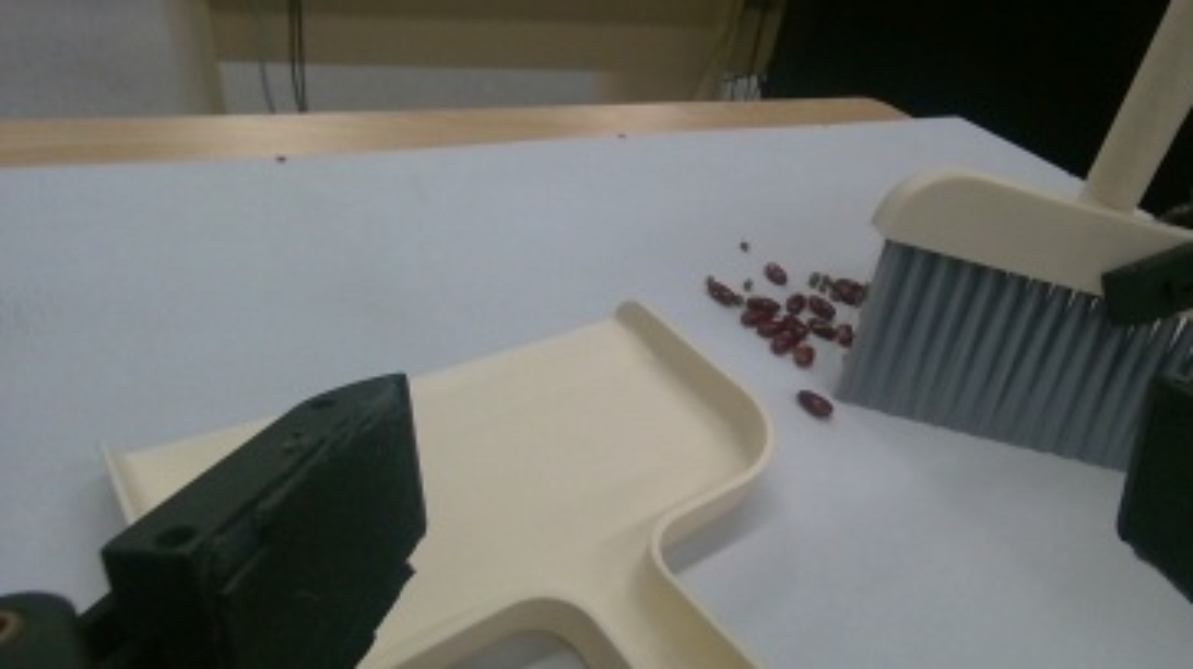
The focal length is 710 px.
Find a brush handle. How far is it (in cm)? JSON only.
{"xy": [1184, 50], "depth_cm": 23.5}
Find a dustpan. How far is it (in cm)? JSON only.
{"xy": [594, 441], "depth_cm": 23.8}
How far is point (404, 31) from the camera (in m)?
1.344
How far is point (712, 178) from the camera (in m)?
0.439
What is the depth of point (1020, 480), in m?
0.275
